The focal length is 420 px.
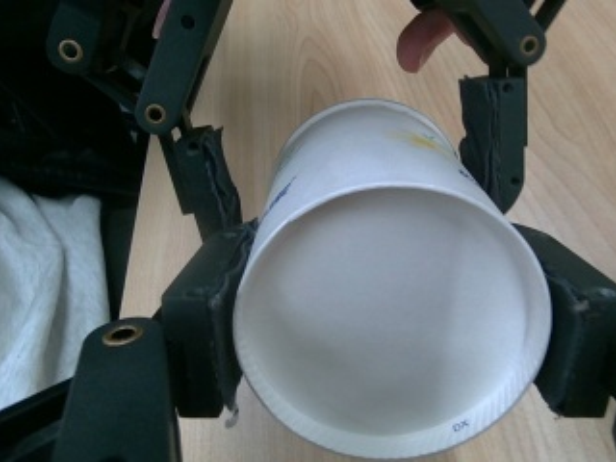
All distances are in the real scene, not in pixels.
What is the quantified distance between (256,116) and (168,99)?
0.195m

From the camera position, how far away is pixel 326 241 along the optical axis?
0.066m

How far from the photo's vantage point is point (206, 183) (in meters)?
0.115

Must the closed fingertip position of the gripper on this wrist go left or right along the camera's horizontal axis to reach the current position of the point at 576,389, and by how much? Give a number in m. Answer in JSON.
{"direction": "right", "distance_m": 0.028}

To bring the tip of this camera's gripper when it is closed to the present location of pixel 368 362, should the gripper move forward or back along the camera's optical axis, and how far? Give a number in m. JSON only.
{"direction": "back", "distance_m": 0.041}

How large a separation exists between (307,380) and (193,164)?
6.6 cm

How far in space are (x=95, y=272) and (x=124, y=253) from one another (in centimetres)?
4.1

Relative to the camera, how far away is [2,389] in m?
0.196

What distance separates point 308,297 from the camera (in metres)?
0.069

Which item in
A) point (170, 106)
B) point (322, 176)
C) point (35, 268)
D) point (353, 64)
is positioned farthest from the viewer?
point (353, 64)

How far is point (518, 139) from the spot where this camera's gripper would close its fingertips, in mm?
54

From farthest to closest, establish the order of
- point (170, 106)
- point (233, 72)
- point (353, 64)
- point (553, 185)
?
point (233, 72) → point (353, 64) → point (553, 185) → point (170, 106)

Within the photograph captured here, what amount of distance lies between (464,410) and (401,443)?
1.3 cm

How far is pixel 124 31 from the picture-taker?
0.107m

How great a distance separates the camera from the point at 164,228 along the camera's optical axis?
260 mm

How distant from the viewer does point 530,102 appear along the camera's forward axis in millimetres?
231

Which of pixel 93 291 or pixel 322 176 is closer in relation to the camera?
pixel 322 176

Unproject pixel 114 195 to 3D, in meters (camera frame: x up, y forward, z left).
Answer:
(0.028, 0.347, 0.154)

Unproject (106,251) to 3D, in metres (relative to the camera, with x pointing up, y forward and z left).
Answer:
(-0.015, 0.314, 0.144)

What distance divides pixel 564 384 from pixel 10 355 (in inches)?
9.53

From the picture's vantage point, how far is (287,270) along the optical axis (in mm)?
68

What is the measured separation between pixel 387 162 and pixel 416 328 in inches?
1.10

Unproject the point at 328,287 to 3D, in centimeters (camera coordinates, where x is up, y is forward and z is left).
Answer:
(-0.9, 6.8, -0.3)

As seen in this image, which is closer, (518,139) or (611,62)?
(518,139)

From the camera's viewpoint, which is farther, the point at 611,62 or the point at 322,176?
the point at 611,62

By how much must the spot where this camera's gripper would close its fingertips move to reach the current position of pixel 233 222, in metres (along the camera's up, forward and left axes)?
(0.009, 0.011, 0.039)

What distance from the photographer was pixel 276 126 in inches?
11.10
